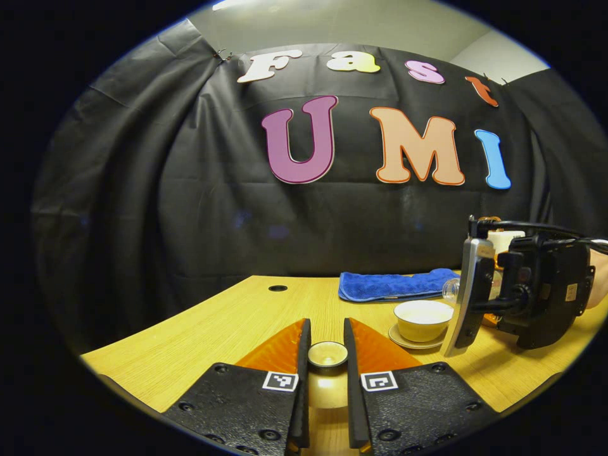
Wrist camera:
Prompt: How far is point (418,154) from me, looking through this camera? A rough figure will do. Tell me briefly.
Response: The z-distance from the camera to point (418,154) is 53 cm.

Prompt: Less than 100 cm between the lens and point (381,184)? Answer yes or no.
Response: Yes

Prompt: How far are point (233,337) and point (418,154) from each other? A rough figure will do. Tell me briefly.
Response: The straight-line distance between point (233,337) and point (418,154) is 71 cm.

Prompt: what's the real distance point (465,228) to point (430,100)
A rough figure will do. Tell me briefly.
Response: The distance separating point (465,228) and point (430,100) is roughly 58 cm.

